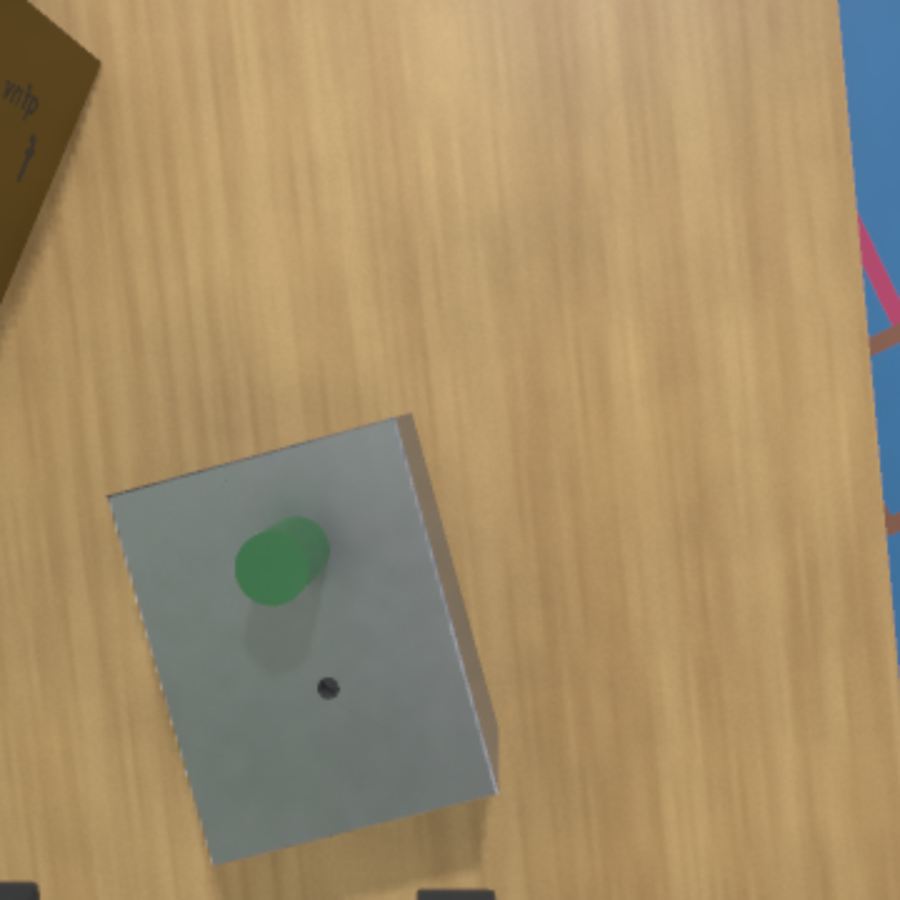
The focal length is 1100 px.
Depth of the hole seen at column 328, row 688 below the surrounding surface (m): 0.007
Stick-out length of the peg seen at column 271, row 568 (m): 0.021
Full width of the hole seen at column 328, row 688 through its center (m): 0.004
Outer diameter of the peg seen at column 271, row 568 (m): 0.012
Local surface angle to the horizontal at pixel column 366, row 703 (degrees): 0
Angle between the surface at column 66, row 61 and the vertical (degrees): 0
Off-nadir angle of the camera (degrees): 4
